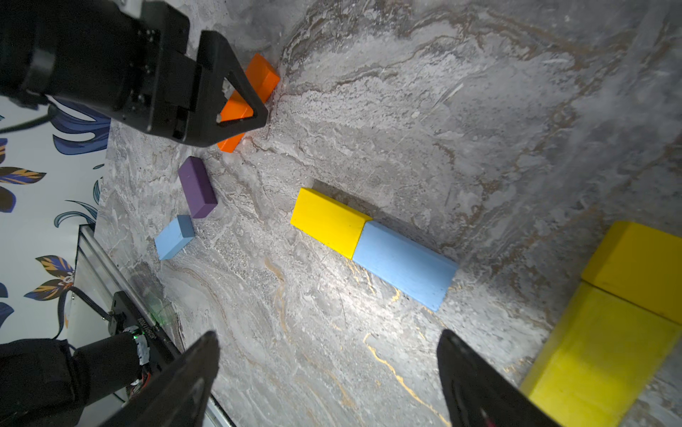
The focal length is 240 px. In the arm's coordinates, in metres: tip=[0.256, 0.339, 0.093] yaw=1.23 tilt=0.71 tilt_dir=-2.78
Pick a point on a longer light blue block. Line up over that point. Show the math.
Longer light blue block: pixel (420, 272)
Where the gripper would land: (390, 292)
Gap right in the image ≈ 0.023 m
Gap up in the image ≈ 0.018 m
Image right, in the arm's axes = (cos(yaw), sin(yaw)) = (cos(1.23), sin(1.23)) = (0.334, 0.942)
Image up, in the arm's axes = (-sin(yaw), cos(yaw)) = (-0.942, 0.334)
Move = gap right * image right + gap up * image up = 0.023 * (0.334, 0.942) + 0.018 * (-0.942, 0.334) = (-0.009, 0.028) m
Goal = tip + move = (0.256, 0.339) + (-0.009, 0.028) = (0.247, 0.367) m
Distance to move = sqrt((-0.009)^2 + 0.028^2) = 0.029 m
Lined up already (within 0.02 m)? 0.029 >= 0.02, so no
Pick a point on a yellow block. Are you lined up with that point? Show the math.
Yellow block: pixel (332, 223)
Where the gripper would land: (390, 292)
Gap right in the image ≈ -0.037 m
Gap up in the image ≈ 0.045 m
Image right, in the arm's axes = (cos(yaw), sin(yaw)) = (cos(1.23), sin(1.23)) = (0.334, 0.942)
Image up, in the arm's axes = (-sin(yaw), cos(yaw)) = (-0.942, 0.334)
Move = gap right * image right + gap up * image up = -0.037 * (0.334, 0.942) + 0.045 * (-0.942, 0.334) = (-0.055, -0.020) m
Goal = tip + move = (0.256, 0.339) + (-0.055, -0.020) = (0.201, 0.319) m
Distance to move = sqrt((-0.055)^2 + (-0.020)^2) = 0.059 m
Lined up (within 0.02 m)? 0.059 >= 0.02, so no
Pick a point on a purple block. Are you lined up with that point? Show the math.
Purple block: pixel (197, 189)
Where the gripper would land: (390, 292)
Gap right in the image ≈ -0.207 m
Gap up in the image ≈ 0.079 m
Image right, in the arm's axes = (cos(yaw), sin(yaw)) = (cos(1.23), sin(1.23)) = (0.334, 0.942)
Image up, in the arm's axes = (-sin(yaw), cos(yaw)) = (-0.942, 0.334)
Move = gap right * image right + gap up * image up = -0.207 * (0.334, 0.942) + 0.079 * (-0.942, 0.334) = (-0.144, -0.169) m
Goal = tip + move = (0.256, 0.339) + (-0.144, -0.169) = (0.112, 0.170) m
Distance to move = sqrt((-0.144)^2 + (-0.169)^2) = 0.222 m
Lined up (within 0.02 m)? 0.222 >= 0.02, so no
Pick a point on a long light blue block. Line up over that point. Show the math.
Long light blue block: pixel (176, 235)
Where the gripper would land: (390, 292)
Gap right in the image ≈ -0.250 m
Gap up in the image ≈ 0.031 m
Image right, in the arm's axes = (cos(yaw), sin(yaw)) = (cos(1.23), sin(1.23)) = (0.334, 0.942)
Image up, in the arm's axes = (-sin(yaw), cos(yaw)) = (-0.942, 0.334)
Move = gap right * image right + gap up * image up = -0.250 * (0.334, 0.942) + 0.031 * (-0.942, 0.334) = (-0.113, -0.225) m
Goal = tip + move = (0.256, 0.339) + (-0.113, -0.225) = (0.143, 0.114) m
Distance to move = sqrt((-0.113)^2 + (-0.225)^2) = 0.252 m
Lined up already (within 0.02 m)? 0.252 >= 0.02, so no
